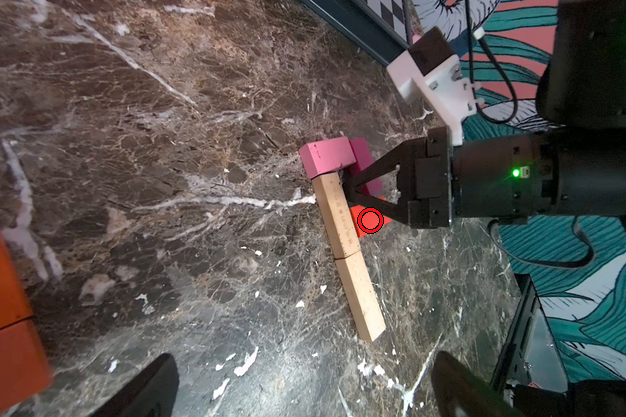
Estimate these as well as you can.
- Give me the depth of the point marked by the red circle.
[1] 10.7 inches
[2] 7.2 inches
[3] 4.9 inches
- 1
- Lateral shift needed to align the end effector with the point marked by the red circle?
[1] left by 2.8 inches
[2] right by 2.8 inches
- 2
